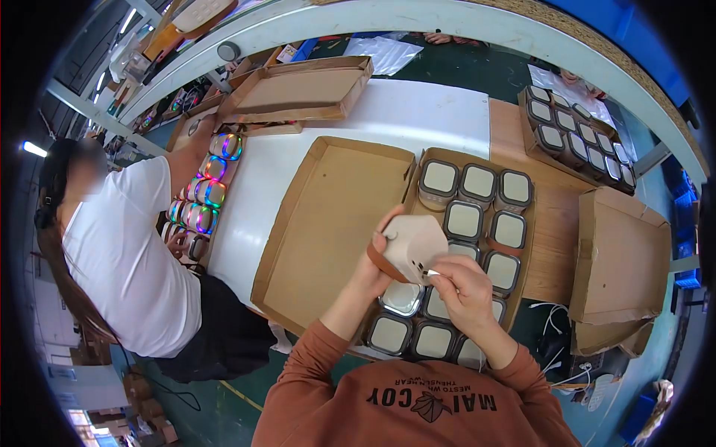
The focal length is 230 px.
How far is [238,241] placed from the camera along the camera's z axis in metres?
0.69

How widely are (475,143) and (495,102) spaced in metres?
0.20

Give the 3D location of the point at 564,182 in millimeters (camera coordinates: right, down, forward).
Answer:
(584, -156, 474)

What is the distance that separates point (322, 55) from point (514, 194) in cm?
102.9

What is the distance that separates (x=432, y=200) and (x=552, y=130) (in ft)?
1.40

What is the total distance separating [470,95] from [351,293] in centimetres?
69.5

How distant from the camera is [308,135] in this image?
682 millimetres

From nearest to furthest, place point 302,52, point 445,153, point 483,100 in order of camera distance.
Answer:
point 445,153 < point 483,100 < point 302,52

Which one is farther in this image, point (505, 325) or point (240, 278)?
point (240, 278)

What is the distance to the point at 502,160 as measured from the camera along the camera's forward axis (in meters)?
0.52

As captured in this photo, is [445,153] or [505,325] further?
[445,153]

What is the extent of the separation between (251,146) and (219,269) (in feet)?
1.48

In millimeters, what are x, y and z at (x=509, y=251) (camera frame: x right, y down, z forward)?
(306, 36, 423)

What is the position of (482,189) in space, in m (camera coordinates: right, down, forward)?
(0.260, -0.101, 0.461)

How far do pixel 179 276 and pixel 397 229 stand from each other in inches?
19.48

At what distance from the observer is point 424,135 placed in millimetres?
597

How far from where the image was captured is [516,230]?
41.9 centimetres

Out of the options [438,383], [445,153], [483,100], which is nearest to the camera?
[438,383]

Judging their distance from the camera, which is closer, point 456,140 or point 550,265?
point 550,265

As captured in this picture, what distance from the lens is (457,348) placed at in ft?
1.36

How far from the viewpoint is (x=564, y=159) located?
1.405 ft

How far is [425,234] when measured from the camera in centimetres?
31.2

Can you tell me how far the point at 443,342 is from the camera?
0.42 metres
